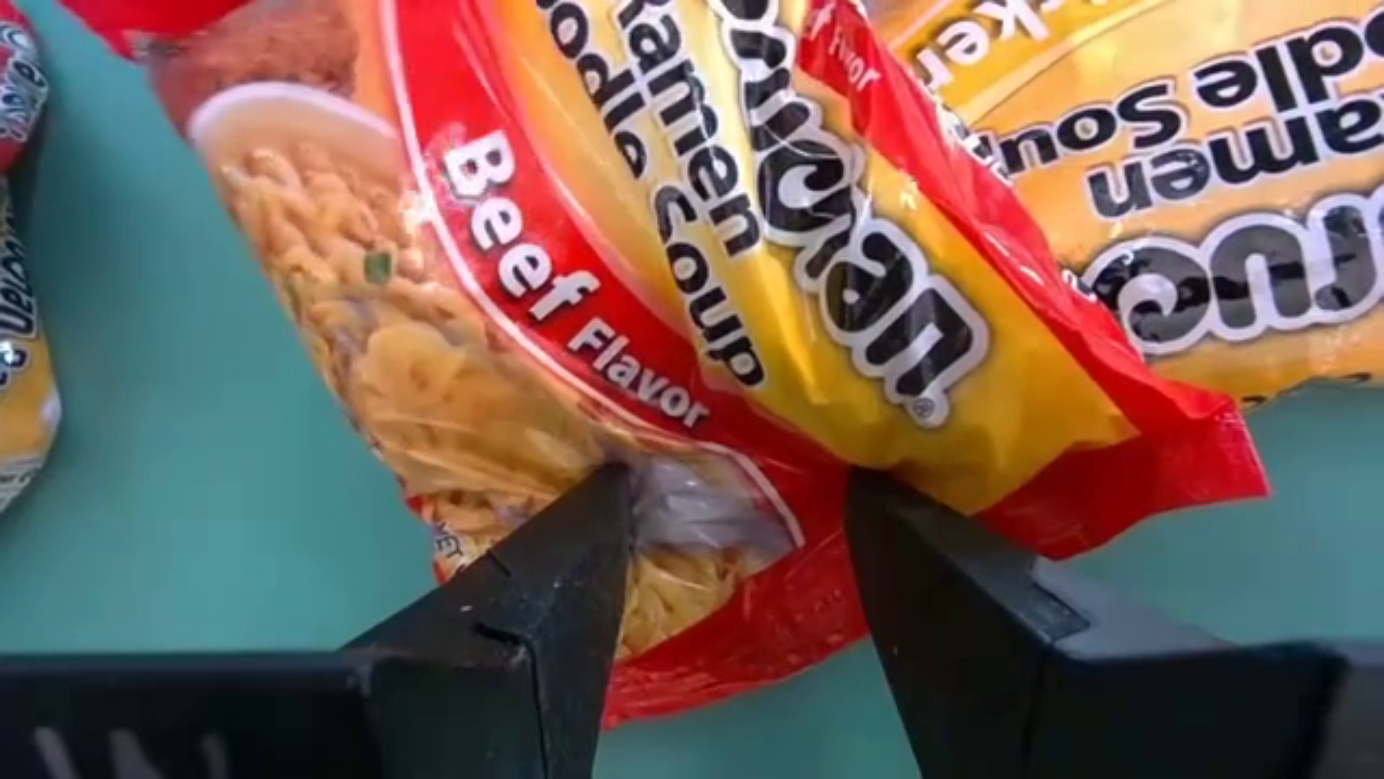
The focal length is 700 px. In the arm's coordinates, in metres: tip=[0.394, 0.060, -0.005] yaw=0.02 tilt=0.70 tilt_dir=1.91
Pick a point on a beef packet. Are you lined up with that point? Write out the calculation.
Beef packet: at (647, 325)
Spot straight below the gripper: (760, 508)
Error right in the image ≈ -0.010 m
Error up in the image ≈ 0.021 m
Image right, in the arm's axes = (cos(yaw), sin(yaw)) = (cos(0.02), sin(0.02)) = (1.000, 0.020)
Image up, in the arm's axes = (-sin(yaw), cos(yaw)) = (-0.020, 1.000)
Move = error right × image right + error up × image up = -0.010 × (1.000, 0.020) + 0.021 × (-0.020, 1.000) = (-0.010, 0.021) m
New position = tip + move = (0.394, 0.060) + (-0.010, 0.021) = (0.384, 0.081) m
Distance to move = √((-0.010)² + 0.021²) = 0.023 m
Lined up (within 0.02 m)? 0.023 ≥ 0.02, so no
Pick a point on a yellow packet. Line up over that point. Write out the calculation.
Yellow packet: at (1125, 195)
Spot straight below the gripper: (760, 508)
Error right in the image ≈ 0.054 m
Error up in the image ≈ 0.039 m
Image right, in the arm's axes = (cos(yaw), sin(yaw)) = (cos(0.02), sin(0.02)) = (1.000, 0.020)
Image up, in the arm's axes = (-sin(yaw), cos(yaw)) = (-0.020, 1.000)
Move = error right × image right + error up × image up = 0.054 × (1.000, 0.020) + 0.039 × (-0.020, 1.000) = (0.053, 0.040) m
New position = tip + move = (0.394, 0.060) + (0.053, 0.040) = (0.447, 0.100) m
Distance to move = √(0.053² + 0.040²) = 0.066 m
Lined up before moving (within 0.02 m)? 0.066 ≥ 0.02, so no
